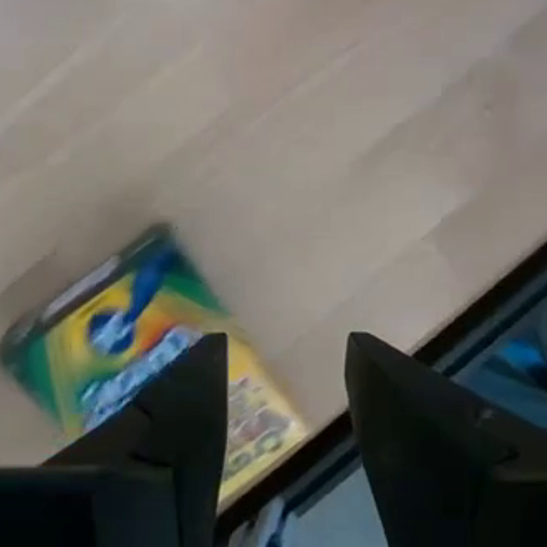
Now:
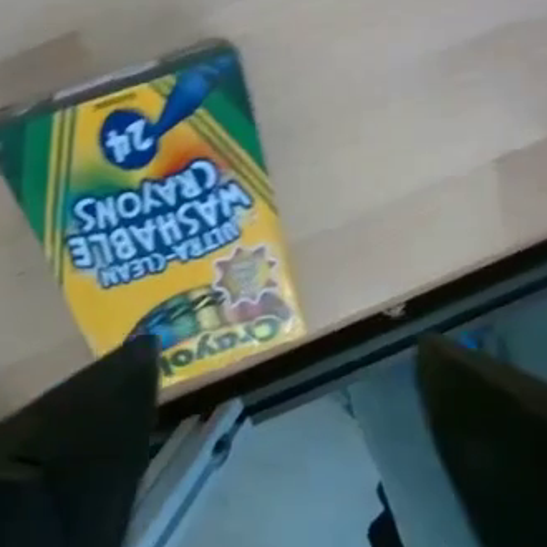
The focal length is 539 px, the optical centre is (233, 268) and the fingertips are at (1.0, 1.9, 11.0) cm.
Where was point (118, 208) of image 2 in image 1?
[116, 387]
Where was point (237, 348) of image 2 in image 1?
[254, 464]
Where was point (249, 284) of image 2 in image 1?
[245, 410]
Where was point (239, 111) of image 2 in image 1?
[190, 281]
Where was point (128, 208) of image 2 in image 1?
[124, 385]
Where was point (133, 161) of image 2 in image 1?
[119, 347]
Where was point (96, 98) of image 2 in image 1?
[78, 309]
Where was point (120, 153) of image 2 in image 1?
[107, 344]
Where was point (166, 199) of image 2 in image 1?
[152, 368]
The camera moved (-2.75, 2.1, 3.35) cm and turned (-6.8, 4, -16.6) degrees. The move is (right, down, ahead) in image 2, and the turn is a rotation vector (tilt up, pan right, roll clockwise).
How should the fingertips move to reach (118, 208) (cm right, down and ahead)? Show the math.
In image 1: (116, 387)
Lens distortion: small
Corrected for the turn = (116, 387) rotated by (6.8, -4, 16.6) degrees = (58, 280)
Disparity in y = 280 - 208 = 72 px
Pixels from centre = 280 - 268 = 12 px
Depth = (focal length * move down - pixels from centre * move ahead) / disparity = (539 * 2.1 - 12 * 3.35) / 72 = (1131.9 - 40.2) / 72 = 1091.7 / 72 = 15.2 cm
Right of the camera = (x - centre x) * depth / focal length = (118 - 233) * 15.2 / 539 = -3.2 cm
Down from the camera = (y - centre y) * depth / focal length = (208 - 268) * 15.2 / 539 = -1.7 cm
Offset = (right, down, depth) - fingertips = (-3.2, -1.7, 15.2) - (1.0, 1.9, 11.0) = (-4.2, -3.6, 4.2) cm
Between the fingers? no
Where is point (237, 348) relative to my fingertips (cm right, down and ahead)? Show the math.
In image 1: (254, 464)
Lens distortion: small
Corrected for the turn = (254, 464) rotated by (6.8, -4, 16.6) degrees = (171, 388)
Disparity in x = 171 - 237 = -66 px
Pixels from centre = 171 - 233 = -62 px
Depth = (focal length * move right - pixels from centre * move ahead) / disparity = (539 * (-2.75) - (-62) * 3.35) / (-66) = (-1482.25 - (-207.7)) / (-66) = -1274.55 / (-66) = 19.3 cm
Right of the camera = (x - centre x) * depth / focal length = (237 - 233) * 19.3 / 539 = 0.1 cm
Down from the camera = (y - centre y) * depth / focal length = (348 - 268) * 19.3 / 539 = 2.9 cm
Offset = (right, down, depth) - fingertips = (0.1, 2.9, 19.3) - (1.0, 1.9, 11.0) = (-0.9, 1.0, 8.3) cm
Between the fingers? no
